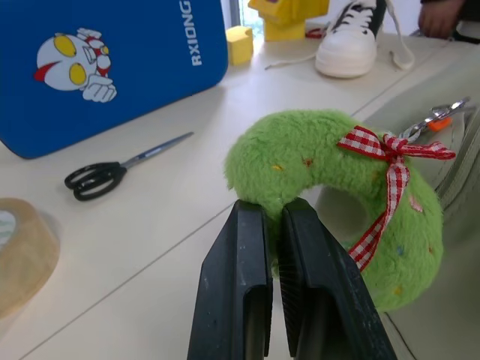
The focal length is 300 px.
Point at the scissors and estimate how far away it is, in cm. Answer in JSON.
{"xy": [100, 178], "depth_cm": 33.5}
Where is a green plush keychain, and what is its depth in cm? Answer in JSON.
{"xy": [294, 151], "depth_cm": 8.8}
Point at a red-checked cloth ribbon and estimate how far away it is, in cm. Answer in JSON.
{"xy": [361, 140], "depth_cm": 8.9}
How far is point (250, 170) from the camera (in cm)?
8.5
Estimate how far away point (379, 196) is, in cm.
9.3
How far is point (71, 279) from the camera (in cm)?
24.8
